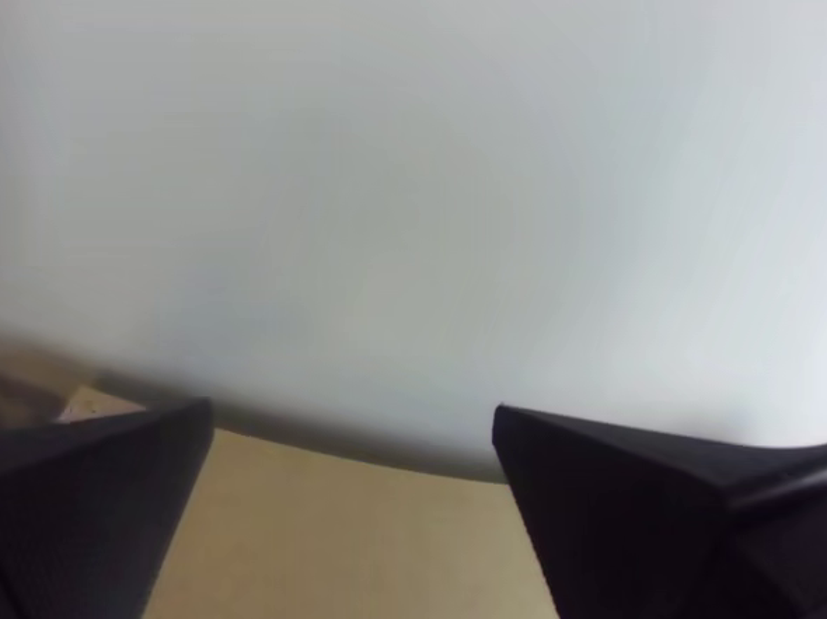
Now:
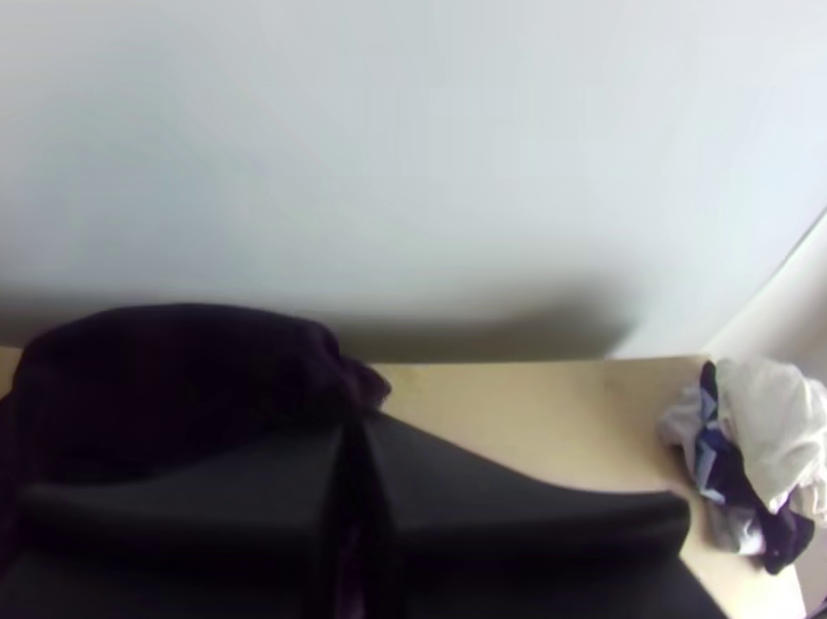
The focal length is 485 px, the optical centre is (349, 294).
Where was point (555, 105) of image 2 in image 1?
[703, 283]
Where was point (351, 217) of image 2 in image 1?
[547, 370]
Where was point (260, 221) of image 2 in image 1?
[478, 365]
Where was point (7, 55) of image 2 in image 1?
[311, 178]
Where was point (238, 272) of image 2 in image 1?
[446, 408]
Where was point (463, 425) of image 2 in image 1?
hidden
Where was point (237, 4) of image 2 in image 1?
[507, 186]
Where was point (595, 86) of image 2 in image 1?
[730, 267]
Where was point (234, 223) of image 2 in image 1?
[458, 364]
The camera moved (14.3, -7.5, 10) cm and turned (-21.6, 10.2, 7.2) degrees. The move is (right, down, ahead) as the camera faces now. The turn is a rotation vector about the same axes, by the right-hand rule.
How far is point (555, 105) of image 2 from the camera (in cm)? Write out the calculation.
Match in image 1: (703, 283)
Lens distortion: too large to triangulate
Depth by eye ≈ 42.9 cm
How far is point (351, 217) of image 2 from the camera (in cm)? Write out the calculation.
Match in image 1: (547, 370)
Lens distortion: too large to triangulate
Depth by eye ≈ 50.8 cm
